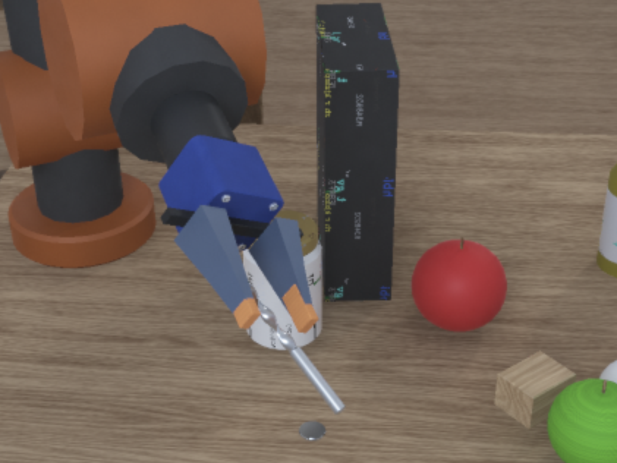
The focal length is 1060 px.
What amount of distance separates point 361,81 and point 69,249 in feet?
1.093

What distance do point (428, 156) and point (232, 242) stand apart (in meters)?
0.665

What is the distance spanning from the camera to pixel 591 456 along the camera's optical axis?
0.738 meters

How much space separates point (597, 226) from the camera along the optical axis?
1062 millimetres

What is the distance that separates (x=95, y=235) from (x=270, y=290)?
0.220 metres

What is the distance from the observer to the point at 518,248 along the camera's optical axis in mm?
1029

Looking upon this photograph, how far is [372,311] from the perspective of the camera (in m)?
0.943

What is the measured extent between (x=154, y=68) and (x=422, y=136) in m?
0.662

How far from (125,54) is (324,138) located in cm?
27.5

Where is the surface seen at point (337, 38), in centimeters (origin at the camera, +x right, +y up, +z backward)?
(2.5, 16.3, -89.7)

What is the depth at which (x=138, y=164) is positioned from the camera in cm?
118.5

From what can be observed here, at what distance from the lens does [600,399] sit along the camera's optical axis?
0.745 m

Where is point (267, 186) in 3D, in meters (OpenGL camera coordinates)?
(-0.023, 0.025, -0.597)

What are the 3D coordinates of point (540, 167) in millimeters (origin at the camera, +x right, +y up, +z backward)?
(253, 70, -1168)

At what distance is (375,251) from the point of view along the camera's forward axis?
0.929 m

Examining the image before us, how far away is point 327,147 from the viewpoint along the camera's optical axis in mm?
874

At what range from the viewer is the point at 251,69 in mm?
664
